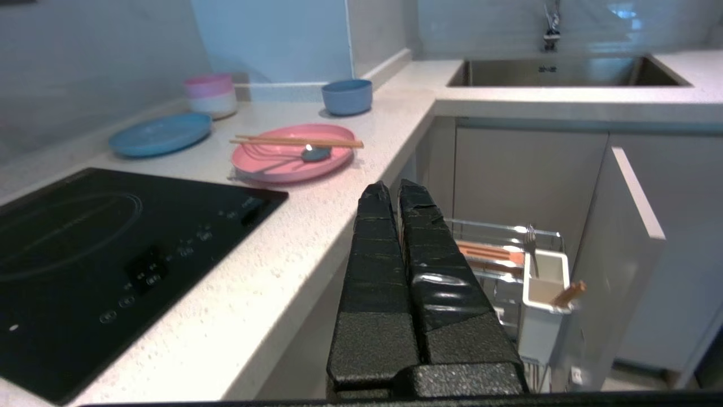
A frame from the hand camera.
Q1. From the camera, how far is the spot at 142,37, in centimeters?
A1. Looks like 86.7 centimeters.

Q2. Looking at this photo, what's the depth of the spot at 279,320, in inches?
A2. About 12.6 inches from the camera.

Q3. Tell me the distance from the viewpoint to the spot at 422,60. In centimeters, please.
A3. 135.4 centimeters or so.

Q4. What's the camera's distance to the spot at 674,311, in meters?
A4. Roughly 0.896 meters.

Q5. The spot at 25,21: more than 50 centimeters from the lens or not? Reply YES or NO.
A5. YES

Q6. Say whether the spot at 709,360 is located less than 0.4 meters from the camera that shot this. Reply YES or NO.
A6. NO

